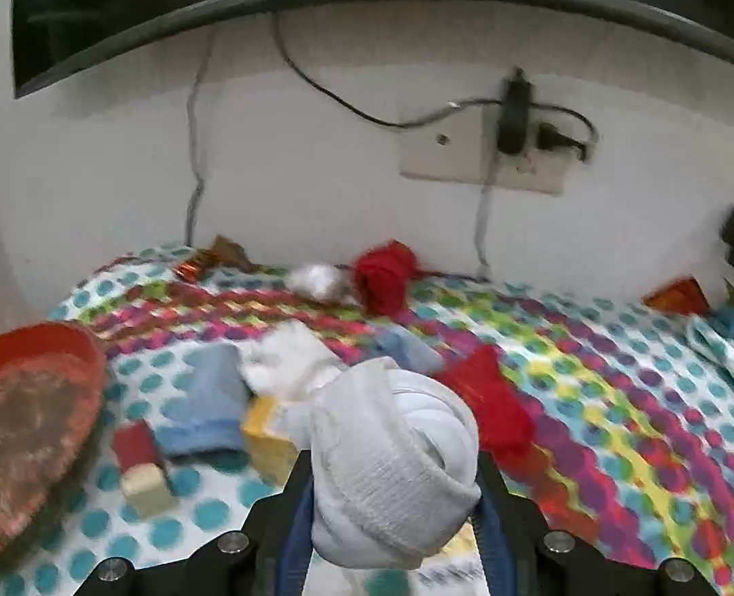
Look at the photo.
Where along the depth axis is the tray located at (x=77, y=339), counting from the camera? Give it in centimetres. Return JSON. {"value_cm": 35.7}
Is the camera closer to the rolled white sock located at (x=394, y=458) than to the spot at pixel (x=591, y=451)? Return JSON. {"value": true}
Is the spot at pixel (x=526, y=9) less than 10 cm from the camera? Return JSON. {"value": false}
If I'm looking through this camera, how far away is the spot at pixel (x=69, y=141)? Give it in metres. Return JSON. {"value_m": 0.509}
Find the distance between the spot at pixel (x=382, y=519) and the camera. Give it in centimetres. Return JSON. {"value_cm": 8.3}
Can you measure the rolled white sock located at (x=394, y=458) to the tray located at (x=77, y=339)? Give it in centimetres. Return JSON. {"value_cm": 40.7}
